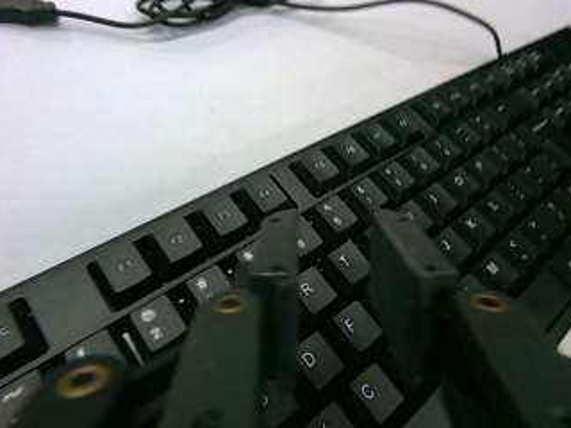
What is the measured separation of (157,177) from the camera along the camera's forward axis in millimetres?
175

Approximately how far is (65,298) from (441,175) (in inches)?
6.31

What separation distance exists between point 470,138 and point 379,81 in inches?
3.05

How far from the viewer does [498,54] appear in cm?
27.6

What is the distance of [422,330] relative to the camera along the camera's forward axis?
7.6 cm

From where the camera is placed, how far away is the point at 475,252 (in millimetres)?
159

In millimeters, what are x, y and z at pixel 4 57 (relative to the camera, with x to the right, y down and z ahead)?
(-141, -79, 200)

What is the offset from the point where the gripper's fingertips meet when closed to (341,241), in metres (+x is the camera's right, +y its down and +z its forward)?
(0.007, 0.003, 0.038)

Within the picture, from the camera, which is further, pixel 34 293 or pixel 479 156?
pixel 479 156

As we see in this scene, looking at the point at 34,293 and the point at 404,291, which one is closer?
the point at 404,291

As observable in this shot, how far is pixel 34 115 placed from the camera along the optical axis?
0.601ft

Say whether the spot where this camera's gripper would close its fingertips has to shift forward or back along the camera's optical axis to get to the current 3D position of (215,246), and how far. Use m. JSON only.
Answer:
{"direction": "forward", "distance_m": 0.027}

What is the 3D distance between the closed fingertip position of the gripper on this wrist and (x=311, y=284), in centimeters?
2.8

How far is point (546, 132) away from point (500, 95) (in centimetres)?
3.6

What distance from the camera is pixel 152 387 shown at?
6.3 centimetres

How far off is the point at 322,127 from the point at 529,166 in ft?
0.358

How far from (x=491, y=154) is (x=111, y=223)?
0.181 meters

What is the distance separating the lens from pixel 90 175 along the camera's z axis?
17.0 cm

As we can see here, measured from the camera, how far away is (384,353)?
0.418 feet

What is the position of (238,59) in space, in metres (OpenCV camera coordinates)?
(-0.028, -0.092, 0.232)

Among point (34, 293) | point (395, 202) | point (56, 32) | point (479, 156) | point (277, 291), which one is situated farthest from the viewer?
point (56, 32)

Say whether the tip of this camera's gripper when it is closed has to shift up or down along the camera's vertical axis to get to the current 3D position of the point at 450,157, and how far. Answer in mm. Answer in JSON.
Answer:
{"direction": "up", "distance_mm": 34}

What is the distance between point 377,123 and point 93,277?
0.452 ft

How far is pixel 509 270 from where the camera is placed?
154 mm

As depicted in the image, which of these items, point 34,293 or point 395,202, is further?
point 395,202

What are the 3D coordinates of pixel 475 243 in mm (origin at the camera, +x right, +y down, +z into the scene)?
(80, 12, 159)

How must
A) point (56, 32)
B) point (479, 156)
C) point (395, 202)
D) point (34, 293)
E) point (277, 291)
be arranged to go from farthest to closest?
point (56, 32), point (479, 156), point (395, 202), point (34, 293), point (277, 291)
